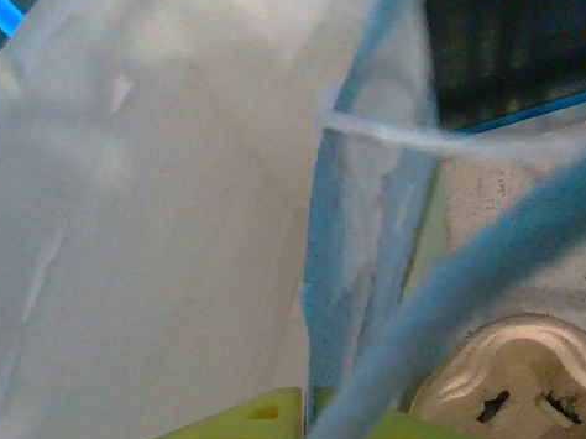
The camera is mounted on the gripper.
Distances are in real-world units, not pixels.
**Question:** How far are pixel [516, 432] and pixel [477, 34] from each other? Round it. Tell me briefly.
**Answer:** It's about 10 in.

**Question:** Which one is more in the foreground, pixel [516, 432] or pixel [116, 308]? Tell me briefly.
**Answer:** Pixel [116, 308] is nearer.

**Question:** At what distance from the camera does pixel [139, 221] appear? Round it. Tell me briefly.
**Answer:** Looks like 9 in.

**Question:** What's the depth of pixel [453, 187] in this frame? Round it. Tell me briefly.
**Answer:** Somewhere near 15 in.

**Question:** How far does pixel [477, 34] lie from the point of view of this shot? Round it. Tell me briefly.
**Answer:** Looks like 12 in.

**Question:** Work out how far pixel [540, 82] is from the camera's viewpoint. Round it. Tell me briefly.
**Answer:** Pixel [540, 82] sits about 14 in away.

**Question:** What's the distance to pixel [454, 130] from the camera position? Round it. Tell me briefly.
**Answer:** It's 16 in away.

